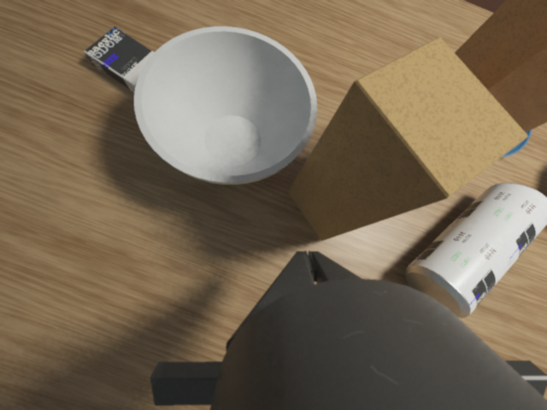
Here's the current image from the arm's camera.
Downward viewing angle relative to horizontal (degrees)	74°
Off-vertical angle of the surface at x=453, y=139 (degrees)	90°
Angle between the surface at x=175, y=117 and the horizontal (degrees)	58°
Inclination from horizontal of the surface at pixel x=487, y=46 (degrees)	90°
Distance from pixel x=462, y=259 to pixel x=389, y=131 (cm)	16 centimeters
